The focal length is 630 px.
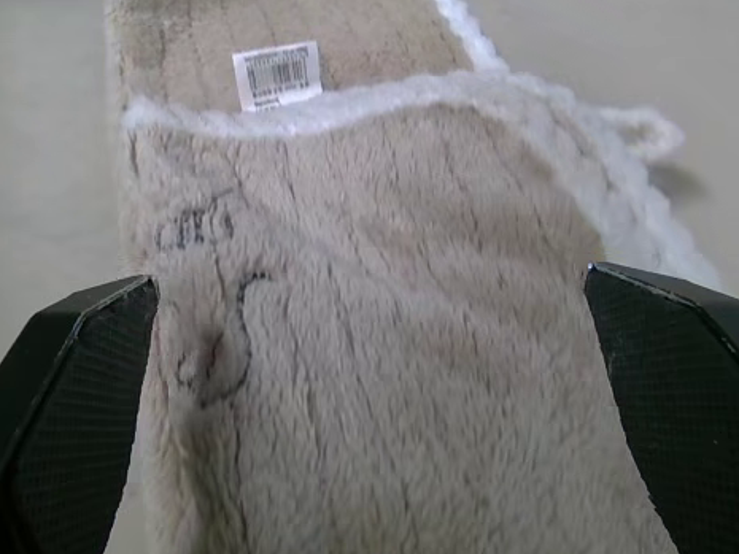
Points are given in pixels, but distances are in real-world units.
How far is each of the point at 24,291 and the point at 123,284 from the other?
0.233ft

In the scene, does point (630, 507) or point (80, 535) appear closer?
point (80, 535)

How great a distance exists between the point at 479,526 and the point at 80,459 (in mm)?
60

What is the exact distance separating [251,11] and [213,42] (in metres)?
0.02

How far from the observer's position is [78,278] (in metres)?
0.14

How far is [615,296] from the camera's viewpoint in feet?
0.32

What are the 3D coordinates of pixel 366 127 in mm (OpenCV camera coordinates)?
(-1, -36, 150)

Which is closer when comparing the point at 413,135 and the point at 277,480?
the point at 277,480

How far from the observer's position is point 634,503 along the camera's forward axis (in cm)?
10.1

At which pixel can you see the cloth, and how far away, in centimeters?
(355, 429), 10.4 centimeters

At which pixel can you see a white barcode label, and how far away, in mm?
(277, 75), 158 mm

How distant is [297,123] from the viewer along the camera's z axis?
0.15 m

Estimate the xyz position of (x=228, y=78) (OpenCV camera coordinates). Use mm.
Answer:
(-39, -55, 169)

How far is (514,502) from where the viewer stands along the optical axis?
0.330 feet

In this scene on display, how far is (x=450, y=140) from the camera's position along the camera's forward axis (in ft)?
0.48

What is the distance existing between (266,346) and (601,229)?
0.07 meters

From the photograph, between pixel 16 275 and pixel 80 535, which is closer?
pixel 80 535

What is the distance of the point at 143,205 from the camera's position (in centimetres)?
13.5

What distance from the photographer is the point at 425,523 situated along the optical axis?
98mm
